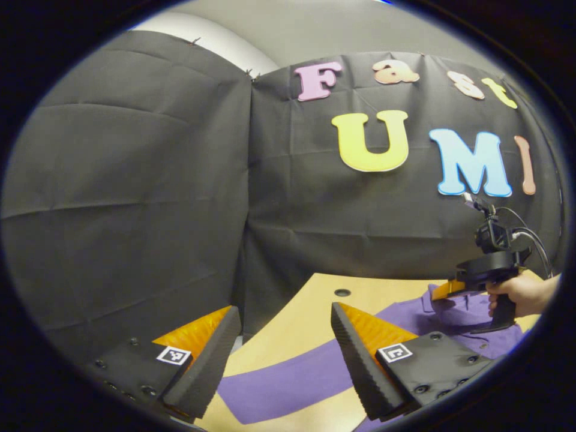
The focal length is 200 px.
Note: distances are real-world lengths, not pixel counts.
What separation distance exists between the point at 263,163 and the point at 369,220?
72.4cm

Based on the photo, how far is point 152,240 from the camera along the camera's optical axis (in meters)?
0.612

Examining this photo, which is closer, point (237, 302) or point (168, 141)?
point (168, 141)

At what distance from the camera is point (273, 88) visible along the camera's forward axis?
1.100 m

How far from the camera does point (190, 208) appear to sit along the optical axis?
2.622ft

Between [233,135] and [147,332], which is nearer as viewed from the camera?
[147,332]

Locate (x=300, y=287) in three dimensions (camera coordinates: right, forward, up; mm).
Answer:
(73, 998, -451)

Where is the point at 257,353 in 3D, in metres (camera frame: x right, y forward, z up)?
(-0.066, 0.313, -0.338)

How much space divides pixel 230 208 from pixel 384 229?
80.3 cm

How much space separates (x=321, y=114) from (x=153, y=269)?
1198mm

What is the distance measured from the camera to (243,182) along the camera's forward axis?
3.797ft

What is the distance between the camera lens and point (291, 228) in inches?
40.27

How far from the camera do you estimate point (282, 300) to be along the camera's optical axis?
3.507 ft

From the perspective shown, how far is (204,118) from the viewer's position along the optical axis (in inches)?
33.10

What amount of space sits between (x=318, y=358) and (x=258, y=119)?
4.639 ft

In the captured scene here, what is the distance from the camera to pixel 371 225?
0.798 m

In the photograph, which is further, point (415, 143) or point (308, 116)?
point (308, 116)
